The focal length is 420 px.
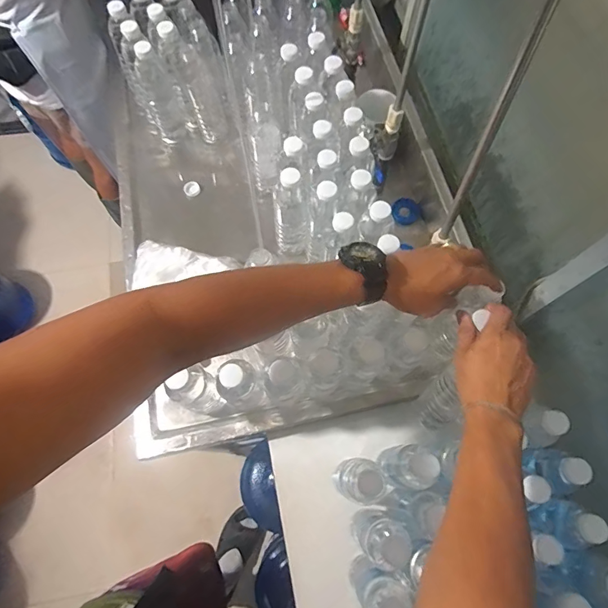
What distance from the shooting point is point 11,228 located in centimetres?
189.9

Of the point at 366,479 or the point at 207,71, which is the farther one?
the point at 207,71

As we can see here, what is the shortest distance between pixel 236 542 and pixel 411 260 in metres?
1.38

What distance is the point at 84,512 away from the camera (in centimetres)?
150.2

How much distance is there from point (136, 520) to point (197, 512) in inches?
8.95

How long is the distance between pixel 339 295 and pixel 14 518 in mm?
1649

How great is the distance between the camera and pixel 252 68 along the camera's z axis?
2.548ft

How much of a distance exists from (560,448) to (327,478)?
37.2cm

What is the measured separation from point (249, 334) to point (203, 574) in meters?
0.68

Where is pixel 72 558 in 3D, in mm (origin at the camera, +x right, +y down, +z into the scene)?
(-807, 888, 1450)

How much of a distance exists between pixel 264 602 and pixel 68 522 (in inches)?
32.36

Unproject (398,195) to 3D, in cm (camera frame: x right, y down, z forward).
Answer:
(20.2, -23.2, 88.5)

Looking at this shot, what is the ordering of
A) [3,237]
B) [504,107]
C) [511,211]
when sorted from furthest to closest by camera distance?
[3,237]
[511,211]
[504,107]

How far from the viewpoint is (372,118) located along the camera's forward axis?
0.85 m

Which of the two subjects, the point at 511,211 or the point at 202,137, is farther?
the point at 202,137

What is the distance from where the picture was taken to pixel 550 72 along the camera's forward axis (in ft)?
2.70

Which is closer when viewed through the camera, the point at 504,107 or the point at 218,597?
the point at 504,107

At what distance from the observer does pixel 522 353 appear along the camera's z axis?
1.565 ft

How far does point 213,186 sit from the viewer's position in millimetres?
909

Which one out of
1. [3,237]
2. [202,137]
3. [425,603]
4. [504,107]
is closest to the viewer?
[425,603]

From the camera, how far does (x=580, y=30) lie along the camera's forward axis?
77.1cm

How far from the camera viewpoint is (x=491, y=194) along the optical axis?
783 millimetres

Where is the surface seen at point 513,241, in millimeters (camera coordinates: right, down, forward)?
(368, -109, 730)
